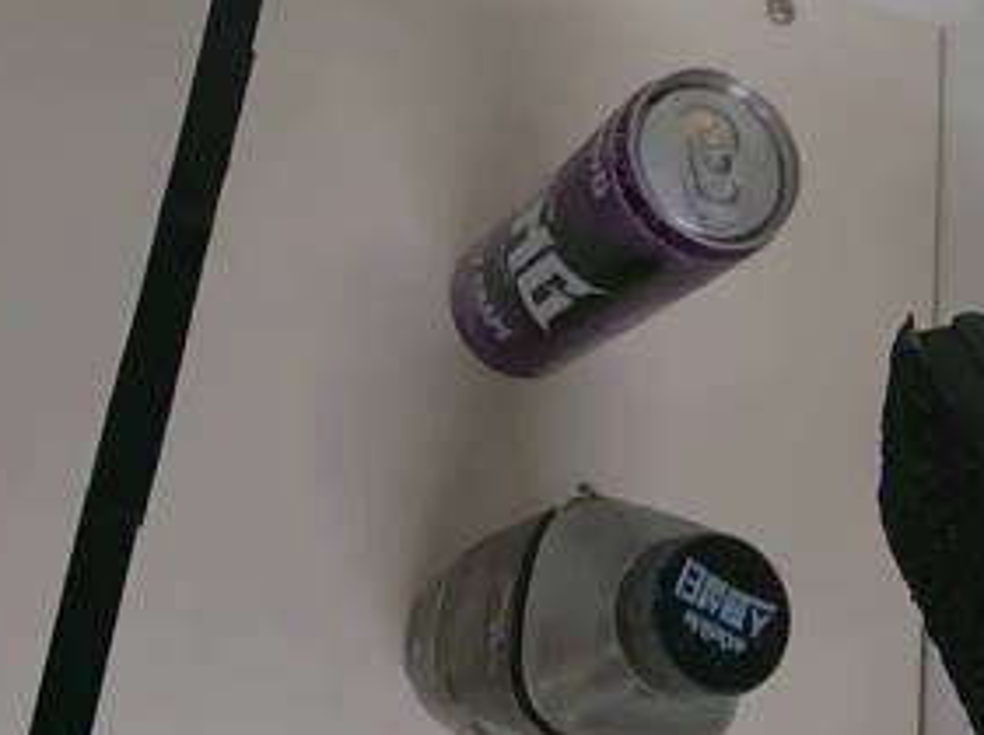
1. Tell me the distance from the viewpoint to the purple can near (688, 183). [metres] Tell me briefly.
The z-distance from the camera to the purple can near (688, 183) is 0.381m.
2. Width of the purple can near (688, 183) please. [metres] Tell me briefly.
A grasp on the purple can near (688, 183) requires a jaw opening of about 0.051m.
